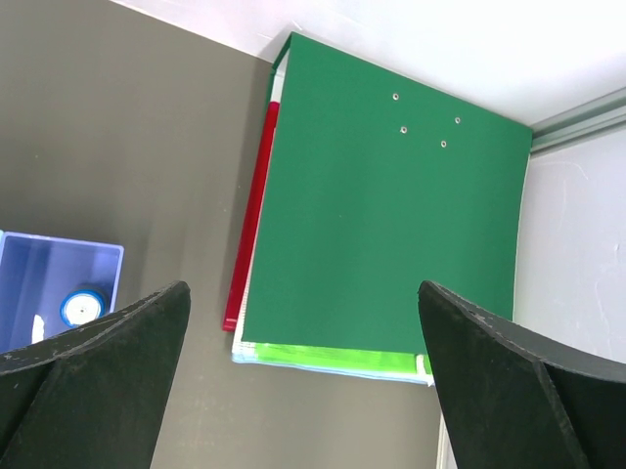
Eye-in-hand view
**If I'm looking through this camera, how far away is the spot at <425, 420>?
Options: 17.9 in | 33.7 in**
17.9 in

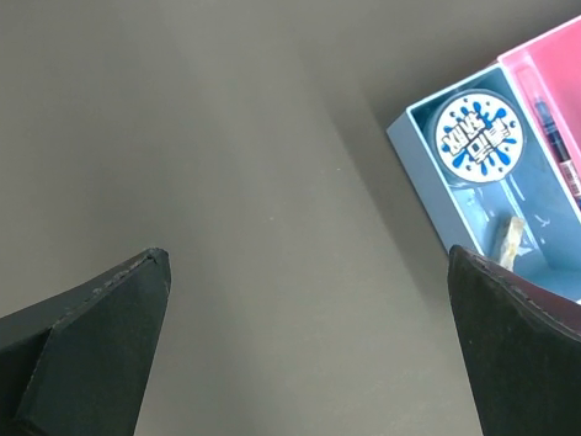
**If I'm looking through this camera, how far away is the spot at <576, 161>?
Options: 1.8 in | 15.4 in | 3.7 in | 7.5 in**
15.4 in

